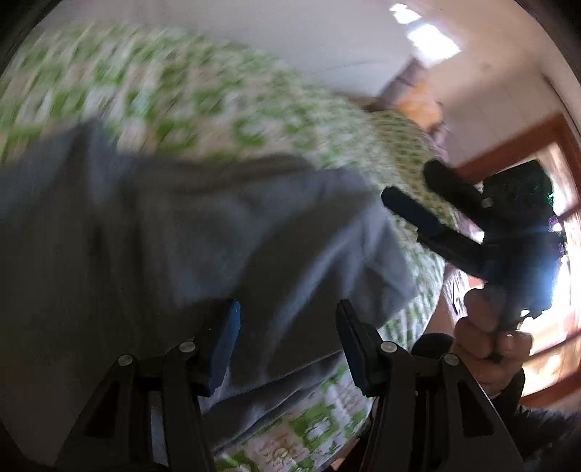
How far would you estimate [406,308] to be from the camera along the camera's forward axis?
0.908 feet

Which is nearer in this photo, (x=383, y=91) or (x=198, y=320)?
(x=198, y=320)

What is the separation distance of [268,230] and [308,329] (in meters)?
0.07

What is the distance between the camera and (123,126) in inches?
5.15

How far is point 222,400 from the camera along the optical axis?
102mm

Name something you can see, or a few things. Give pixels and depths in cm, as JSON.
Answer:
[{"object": "grey pants", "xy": [203, 232], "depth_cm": 12.5}, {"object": "green-and-white checked bedspread", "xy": [203, 90], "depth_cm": 18.7}]

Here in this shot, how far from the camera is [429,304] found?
0.36 meters

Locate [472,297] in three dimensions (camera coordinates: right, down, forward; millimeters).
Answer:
(148, 42, 130)

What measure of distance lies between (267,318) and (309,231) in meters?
0.07

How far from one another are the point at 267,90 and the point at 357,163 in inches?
7.29

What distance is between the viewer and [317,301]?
0.480ft

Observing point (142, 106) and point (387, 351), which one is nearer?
point (387, 351)

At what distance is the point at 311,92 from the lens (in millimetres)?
339

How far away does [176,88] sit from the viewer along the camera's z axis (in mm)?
169

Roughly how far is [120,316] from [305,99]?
1.216 ft

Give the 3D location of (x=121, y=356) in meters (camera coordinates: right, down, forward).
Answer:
(-0.065, 0.044, 0.062)

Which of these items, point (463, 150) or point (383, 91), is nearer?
point (383, 91)

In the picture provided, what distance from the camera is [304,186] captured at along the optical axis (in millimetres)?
176
